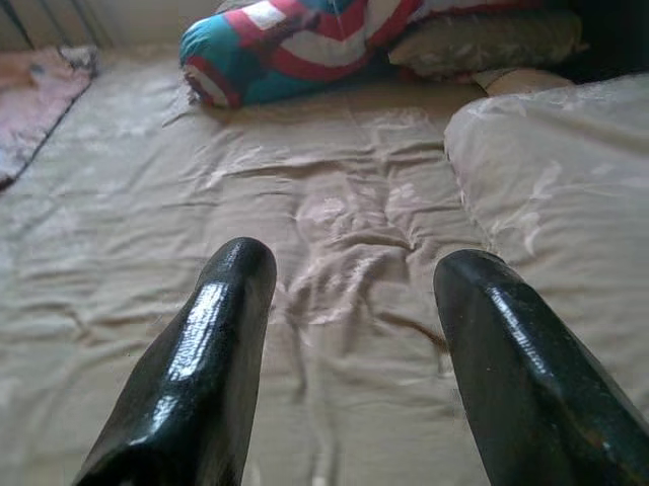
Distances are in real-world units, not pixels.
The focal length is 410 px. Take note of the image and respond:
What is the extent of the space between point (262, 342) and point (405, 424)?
13.00 inches

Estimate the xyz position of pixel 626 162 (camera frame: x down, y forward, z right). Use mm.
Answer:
(-96, 475, 356)

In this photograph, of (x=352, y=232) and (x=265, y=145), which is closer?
(x=352, y=232)

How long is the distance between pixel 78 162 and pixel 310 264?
0.57 m

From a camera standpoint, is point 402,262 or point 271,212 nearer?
point 402,262

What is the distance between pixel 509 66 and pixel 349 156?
0.46 m

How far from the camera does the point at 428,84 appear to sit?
3.095 ft

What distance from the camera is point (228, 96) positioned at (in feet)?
2.94

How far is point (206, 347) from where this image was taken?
61 millimetres

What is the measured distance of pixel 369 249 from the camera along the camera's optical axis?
22.13 inches

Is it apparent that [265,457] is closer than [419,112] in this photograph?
Yes

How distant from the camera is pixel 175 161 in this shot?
0.79m

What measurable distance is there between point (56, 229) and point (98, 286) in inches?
7.14

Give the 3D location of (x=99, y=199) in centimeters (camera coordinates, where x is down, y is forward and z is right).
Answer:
(-7.6, 70.7, -39.1)

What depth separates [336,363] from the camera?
0.43 m

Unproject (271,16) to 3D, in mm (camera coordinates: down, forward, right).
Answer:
(-479, 854, -113)

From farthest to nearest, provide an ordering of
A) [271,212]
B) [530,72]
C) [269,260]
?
[530,72] → [271,212] → [269,260]

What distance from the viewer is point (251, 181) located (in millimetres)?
721

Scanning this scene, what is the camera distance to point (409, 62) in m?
0.88

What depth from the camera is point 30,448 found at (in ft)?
1.27

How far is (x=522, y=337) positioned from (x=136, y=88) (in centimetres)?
121.3

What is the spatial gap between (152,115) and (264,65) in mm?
292

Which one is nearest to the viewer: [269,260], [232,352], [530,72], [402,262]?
[232,352]
